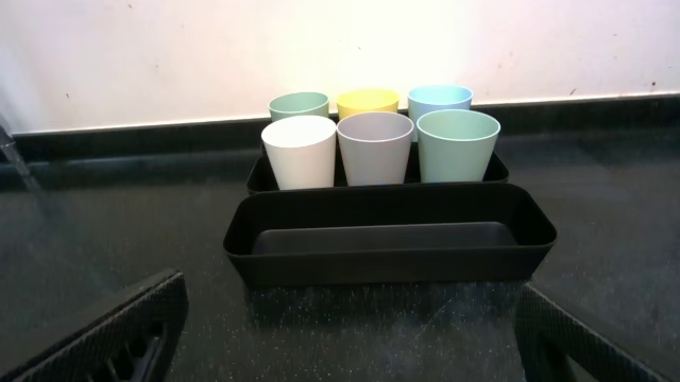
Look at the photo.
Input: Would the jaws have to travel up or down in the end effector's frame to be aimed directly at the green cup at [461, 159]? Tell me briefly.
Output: It's down in the gripper's frame.
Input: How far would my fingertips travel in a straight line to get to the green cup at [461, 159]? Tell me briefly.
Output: Distance from the fingertips to the green cup at [461, 159]: 25.5cm.
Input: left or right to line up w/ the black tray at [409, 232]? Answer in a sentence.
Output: Compared with the jaws, the black tray at [409, 232] is off to the right.
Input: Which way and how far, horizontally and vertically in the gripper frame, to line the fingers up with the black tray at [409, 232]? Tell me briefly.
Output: Go 6.0cm to the right and 10.9cm down.
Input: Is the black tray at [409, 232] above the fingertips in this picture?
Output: Yes.
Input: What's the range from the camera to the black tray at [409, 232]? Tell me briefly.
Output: The black tray at [409, 232] sits 33.1cm from the camera.
